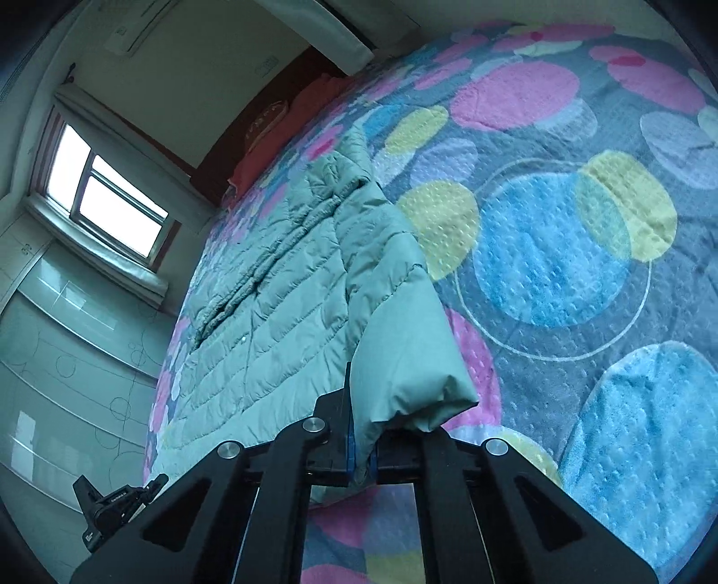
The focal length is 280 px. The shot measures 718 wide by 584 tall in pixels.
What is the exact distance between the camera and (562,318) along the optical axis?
0.110 m

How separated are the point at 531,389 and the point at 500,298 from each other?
5.4 centimetres

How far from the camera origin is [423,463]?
0.064 metres

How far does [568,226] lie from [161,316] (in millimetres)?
2971

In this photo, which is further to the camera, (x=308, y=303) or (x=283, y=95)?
(x=283, y=95)

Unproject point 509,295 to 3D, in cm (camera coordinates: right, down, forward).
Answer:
(8.0, -0.3, 13.7)

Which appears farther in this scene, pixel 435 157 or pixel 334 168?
pixel 334 168

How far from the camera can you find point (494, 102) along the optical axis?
0.701ft

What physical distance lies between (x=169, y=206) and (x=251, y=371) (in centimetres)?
189.7

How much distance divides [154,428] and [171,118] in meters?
2.007

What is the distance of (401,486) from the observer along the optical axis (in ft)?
0.386

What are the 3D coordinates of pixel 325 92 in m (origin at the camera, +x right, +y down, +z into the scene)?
(-0.204, -1.107, 1.143)

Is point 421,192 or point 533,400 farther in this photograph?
point 421,192

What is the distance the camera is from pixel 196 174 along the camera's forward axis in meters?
1.592

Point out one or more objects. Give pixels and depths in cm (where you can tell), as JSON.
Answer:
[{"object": "window", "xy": [107, 201]}, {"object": "bed cover", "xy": [560, 269], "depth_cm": 12.0}]

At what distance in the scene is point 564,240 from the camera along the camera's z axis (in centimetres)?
12.3

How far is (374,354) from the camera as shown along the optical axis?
9.1 cm

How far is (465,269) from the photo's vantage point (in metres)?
0.168
